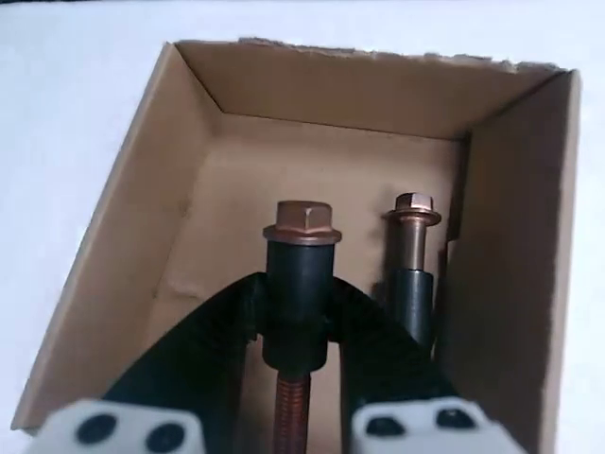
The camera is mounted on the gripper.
What depth does the camera see the sleeved bolt near <300, 255> at (cm)? Number only.
12.0

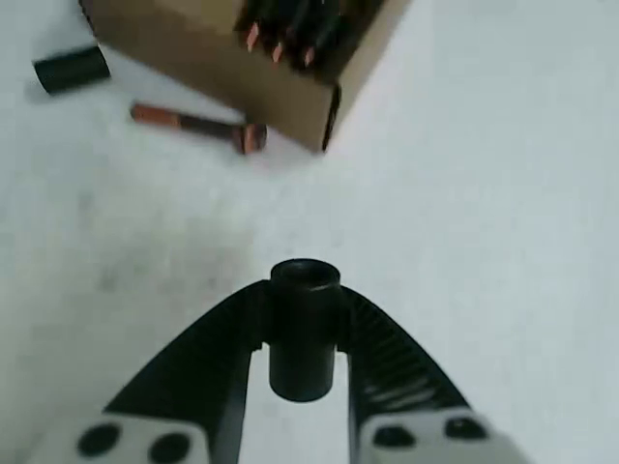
What depth does the camera see the spot at <106, 218> at (cm)? Number only.
22.3

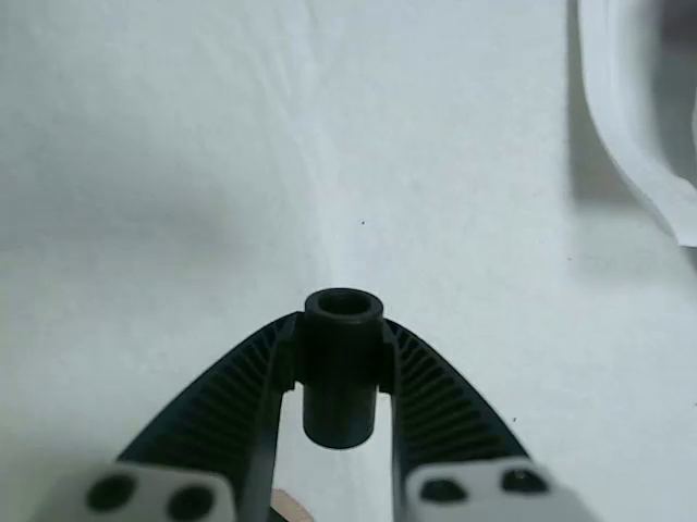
What depth does the camera see the spot at <674, 65> at (cm)? Number only.
18.7

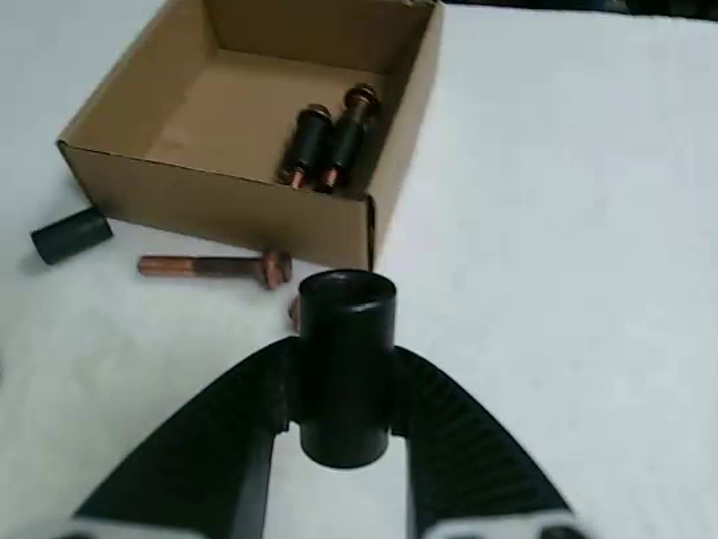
What depth does the camera see the spot at <282, 368> at (cm)? Number only.
12.4

